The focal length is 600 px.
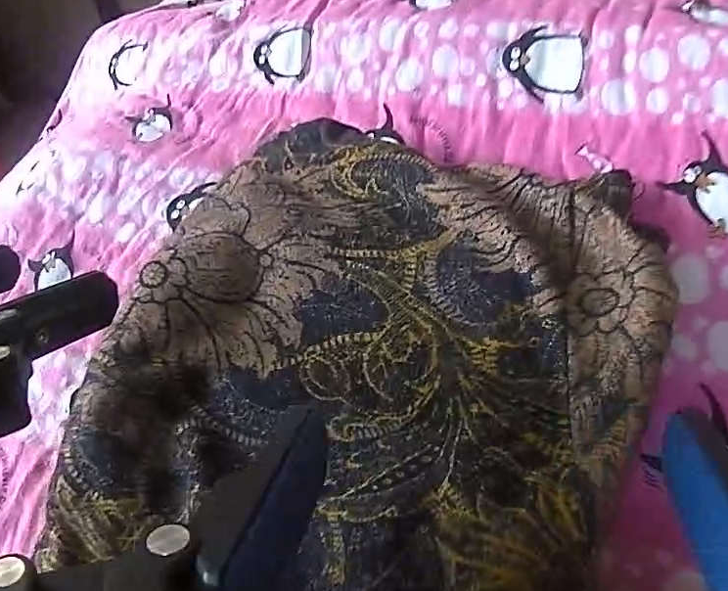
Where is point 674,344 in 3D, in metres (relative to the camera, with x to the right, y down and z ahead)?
(0.122, 0.021, 0.217)

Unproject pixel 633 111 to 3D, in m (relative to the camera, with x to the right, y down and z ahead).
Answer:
(0.139, -0.097, 0.284)

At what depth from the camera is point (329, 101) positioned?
375mm

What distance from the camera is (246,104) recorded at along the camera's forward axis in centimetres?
40.3

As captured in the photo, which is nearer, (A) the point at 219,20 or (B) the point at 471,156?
(B) the point at 471,156

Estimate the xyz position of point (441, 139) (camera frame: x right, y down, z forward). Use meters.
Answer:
(0.042, -0.088, 0.331)

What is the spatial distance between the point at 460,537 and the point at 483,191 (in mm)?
143

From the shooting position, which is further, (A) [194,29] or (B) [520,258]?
(A) [194,29]

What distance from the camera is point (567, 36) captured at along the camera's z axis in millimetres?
313

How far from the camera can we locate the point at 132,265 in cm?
34.3

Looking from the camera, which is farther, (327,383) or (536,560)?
(327,383)

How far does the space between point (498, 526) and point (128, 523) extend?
5.21 inches

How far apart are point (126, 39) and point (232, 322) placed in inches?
15.29

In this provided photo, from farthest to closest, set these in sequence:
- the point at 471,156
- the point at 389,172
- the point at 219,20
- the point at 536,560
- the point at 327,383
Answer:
the point at 219,20 > the point at 471,156 > the point at 389,172 > the point at 327,383 > the point at 536,560

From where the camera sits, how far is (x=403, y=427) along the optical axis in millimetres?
199

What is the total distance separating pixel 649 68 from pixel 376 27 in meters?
0.178

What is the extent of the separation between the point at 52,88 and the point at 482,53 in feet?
7.115

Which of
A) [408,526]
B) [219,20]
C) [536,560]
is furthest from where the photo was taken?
[219,20]

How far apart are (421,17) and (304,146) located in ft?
0.430

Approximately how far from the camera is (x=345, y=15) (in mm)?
392

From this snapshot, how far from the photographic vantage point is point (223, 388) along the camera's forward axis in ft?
0.754

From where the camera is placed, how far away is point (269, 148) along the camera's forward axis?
0.316 metres

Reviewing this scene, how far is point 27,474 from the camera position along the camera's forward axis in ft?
0.892
